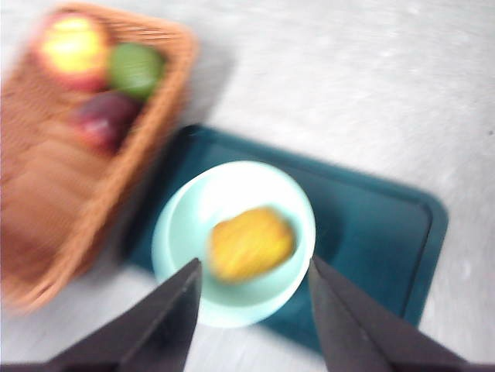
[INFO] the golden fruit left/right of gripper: left
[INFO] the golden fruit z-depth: 33.3 centimetres
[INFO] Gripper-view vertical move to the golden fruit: up
